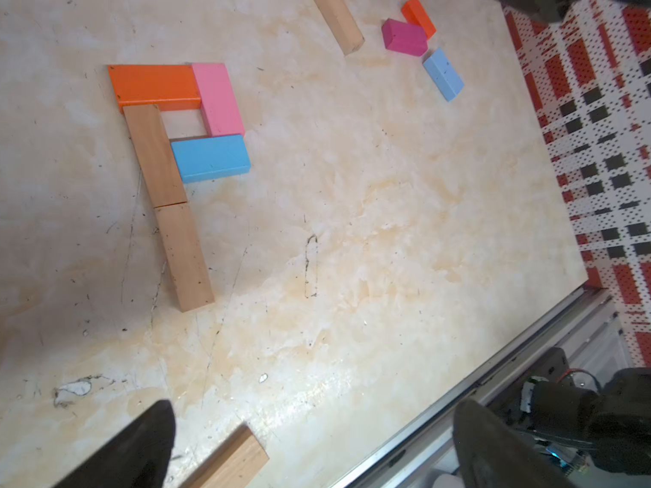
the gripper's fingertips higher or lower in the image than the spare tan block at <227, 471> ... higher
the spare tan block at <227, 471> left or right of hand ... left
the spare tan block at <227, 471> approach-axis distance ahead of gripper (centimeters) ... 5.7
